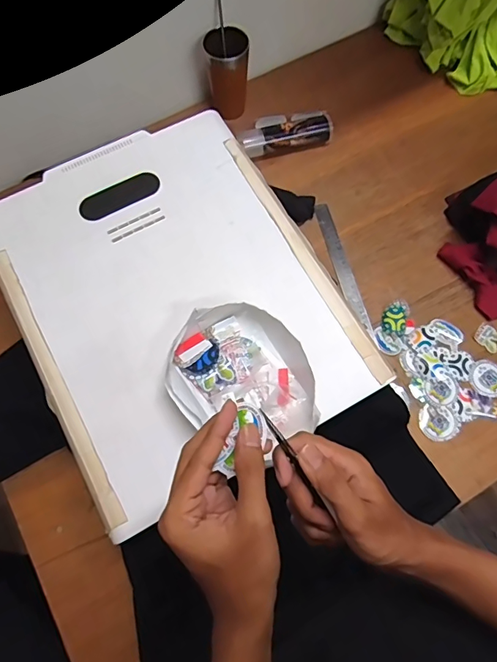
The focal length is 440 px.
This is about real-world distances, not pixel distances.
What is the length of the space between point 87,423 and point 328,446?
332mm

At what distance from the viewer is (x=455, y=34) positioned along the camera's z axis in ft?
2.857

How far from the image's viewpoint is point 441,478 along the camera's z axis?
688 millimetres

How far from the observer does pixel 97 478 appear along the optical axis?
532mm

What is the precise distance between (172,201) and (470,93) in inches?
27.78

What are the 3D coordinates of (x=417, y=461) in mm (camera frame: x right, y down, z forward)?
(259, 200, 679)

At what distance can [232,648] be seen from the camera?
290 mm

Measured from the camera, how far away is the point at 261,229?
63.0 centimetres

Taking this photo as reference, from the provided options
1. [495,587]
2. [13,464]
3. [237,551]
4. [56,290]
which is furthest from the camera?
[13,464]

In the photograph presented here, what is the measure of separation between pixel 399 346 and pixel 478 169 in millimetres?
401

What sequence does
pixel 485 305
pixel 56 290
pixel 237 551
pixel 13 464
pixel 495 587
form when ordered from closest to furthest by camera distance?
1. pixel 237 551
2. pixel 495 587
3. pixel 56 290
4. pixel 13 464
5. pixel 485 305

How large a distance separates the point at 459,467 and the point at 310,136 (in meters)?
0.650

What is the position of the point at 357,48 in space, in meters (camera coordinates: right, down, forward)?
(0.241, -0.623, 0.978)

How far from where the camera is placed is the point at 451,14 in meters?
0.856

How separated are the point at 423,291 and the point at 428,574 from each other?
540mm

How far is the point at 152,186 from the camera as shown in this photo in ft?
2.159

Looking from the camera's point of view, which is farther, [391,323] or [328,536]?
[391,323]

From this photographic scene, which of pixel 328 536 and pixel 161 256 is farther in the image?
pixel 161 256

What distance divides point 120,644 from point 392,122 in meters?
1.033

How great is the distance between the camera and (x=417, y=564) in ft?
1.106

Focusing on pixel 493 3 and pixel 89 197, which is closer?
pixel 89 197

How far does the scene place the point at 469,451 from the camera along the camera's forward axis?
2.309ft

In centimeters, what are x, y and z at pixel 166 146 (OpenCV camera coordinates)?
(-12.5, -28.0, 67.2)
